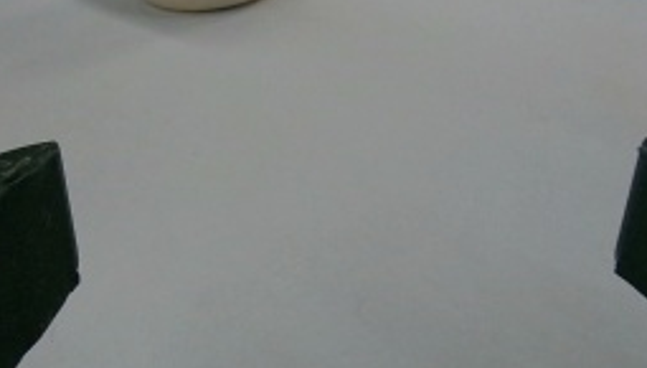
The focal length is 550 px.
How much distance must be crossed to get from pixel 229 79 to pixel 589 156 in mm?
171

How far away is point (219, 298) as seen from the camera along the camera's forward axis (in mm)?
171

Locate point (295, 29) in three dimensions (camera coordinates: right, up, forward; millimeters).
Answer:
(-17, 94, 331)

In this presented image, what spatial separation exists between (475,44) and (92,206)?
0.220m

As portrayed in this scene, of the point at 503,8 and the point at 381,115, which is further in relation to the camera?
the point at 503,8

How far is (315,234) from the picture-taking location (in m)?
0.192

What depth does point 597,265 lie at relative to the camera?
0.180 m

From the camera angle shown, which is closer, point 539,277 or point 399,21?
point 539,277

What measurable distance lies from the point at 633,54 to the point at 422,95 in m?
0.124

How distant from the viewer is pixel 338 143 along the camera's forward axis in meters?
0.235

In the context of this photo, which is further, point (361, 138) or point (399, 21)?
point (399, 21)

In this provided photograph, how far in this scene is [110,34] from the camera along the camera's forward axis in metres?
0.330

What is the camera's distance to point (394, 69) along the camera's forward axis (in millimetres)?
287

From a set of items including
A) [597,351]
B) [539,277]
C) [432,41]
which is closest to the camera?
[597,351]

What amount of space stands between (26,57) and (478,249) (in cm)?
26.9

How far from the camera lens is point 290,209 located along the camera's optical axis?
0.665 feet

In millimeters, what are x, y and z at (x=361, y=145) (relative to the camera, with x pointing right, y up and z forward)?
(16, 16, 234)

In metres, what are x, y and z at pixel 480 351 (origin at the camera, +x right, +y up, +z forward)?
(0.044, -0.047, 0.156)

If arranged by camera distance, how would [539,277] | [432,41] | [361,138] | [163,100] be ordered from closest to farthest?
1. [539,277]
2. [361,138]
3. [163,100]
4. [432,41]

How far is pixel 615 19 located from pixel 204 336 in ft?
1.021

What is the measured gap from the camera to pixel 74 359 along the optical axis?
15.3 centimetres

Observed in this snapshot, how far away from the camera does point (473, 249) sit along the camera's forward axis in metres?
0.186

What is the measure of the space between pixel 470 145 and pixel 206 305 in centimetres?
12.9
